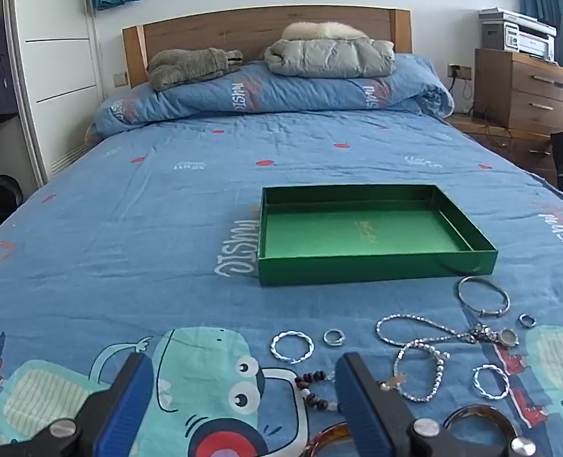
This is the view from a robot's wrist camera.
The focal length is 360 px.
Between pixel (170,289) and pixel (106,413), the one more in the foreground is pixel (106,413).
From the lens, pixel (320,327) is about 34.2 centimetres away.
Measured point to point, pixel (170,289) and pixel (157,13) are 186.2 centimetres apart.
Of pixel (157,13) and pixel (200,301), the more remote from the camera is pixel (157,13).
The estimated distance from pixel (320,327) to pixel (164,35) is 187.5 centimetres.
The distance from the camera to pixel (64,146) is 144.8 centimetres.
